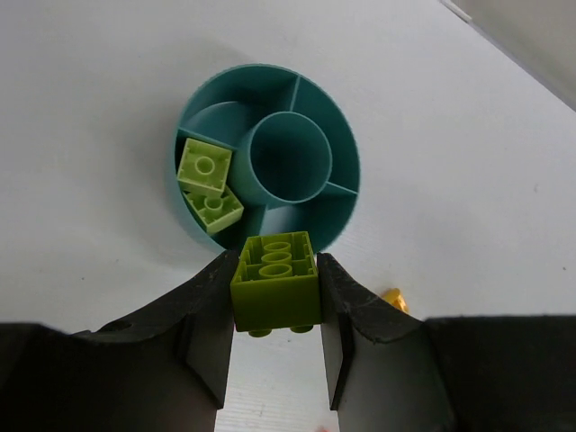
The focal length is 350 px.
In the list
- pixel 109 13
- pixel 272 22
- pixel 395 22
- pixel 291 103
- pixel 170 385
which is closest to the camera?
pixel 170 385

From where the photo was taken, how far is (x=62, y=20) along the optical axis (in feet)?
0.93

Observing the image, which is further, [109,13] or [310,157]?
[109,13]

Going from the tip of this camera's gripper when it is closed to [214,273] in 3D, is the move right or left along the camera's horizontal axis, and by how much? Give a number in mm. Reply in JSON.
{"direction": "left", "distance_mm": 19}

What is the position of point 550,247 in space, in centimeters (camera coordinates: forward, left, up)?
(56.6, -42.2, -4.2)

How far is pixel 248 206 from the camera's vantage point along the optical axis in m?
0.28

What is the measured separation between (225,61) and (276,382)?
320 mm

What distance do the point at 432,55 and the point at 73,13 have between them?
41.5cm

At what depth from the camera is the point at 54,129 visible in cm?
27.6

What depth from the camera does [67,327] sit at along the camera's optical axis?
273mm

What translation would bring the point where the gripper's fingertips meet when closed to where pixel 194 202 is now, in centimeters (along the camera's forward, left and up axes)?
(10.8, 6.4, 3.0)

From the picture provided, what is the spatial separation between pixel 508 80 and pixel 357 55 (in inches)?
11.44

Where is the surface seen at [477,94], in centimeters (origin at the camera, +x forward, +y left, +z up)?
(50.6, -27.1, 18.3)

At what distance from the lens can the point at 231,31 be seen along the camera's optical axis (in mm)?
345

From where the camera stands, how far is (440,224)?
0.46 meters

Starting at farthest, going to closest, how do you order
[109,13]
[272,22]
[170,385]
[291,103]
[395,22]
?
[395,22]
[272,22]
[109,13]
[291,103]
[170,385]

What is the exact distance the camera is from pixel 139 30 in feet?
1.01

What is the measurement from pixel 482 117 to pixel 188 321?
0.56 metres

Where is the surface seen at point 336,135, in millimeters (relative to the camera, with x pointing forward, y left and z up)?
(298, -39, 72)

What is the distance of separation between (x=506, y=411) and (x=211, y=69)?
35.8cm

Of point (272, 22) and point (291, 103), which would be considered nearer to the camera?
point (291, 103)

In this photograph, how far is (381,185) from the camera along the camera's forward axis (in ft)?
1.37

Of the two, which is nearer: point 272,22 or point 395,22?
point 272,22

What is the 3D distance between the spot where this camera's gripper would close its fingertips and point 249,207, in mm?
130

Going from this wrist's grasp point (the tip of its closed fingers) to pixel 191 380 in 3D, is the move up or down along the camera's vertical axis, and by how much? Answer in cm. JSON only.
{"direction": "down", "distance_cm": 1.9}

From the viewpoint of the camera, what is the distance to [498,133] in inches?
20.58

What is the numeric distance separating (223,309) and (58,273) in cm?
22.7
